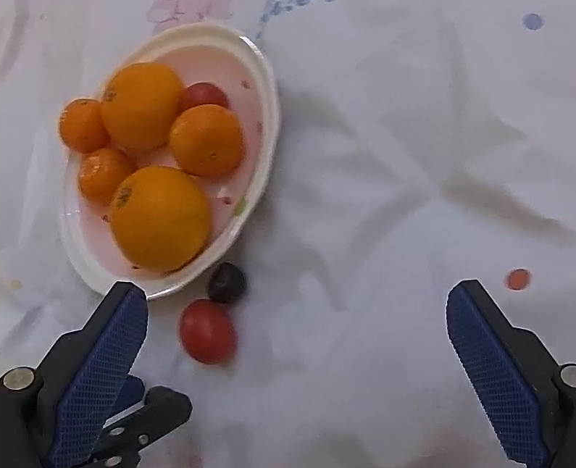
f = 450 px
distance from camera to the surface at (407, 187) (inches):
8.2
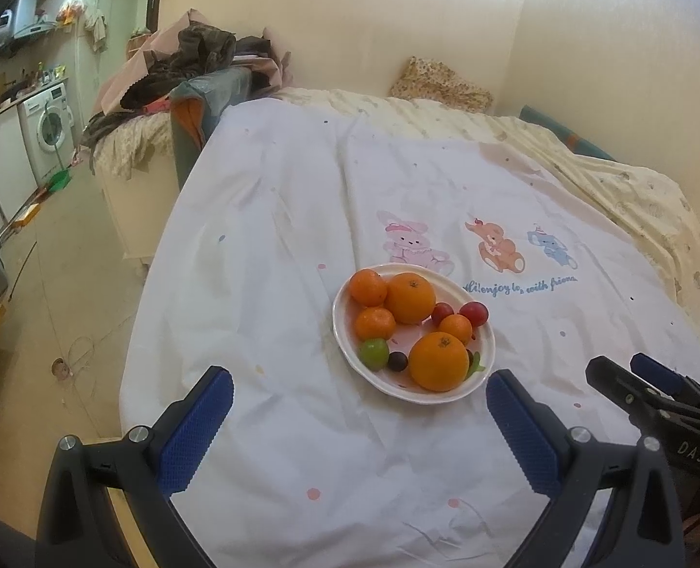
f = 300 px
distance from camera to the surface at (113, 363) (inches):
27.1
